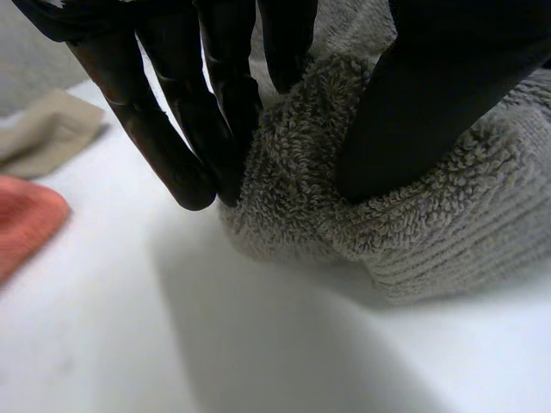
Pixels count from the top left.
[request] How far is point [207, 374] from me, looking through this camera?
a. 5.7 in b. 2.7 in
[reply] a.
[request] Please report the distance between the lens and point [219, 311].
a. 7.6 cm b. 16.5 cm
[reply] b.
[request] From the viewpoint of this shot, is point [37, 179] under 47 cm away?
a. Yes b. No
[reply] a.
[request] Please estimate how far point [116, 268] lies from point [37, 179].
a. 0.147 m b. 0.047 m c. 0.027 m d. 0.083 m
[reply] a.
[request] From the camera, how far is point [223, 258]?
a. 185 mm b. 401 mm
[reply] a.
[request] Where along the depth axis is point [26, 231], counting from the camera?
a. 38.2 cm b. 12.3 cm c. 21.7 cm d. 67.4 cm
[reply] c.
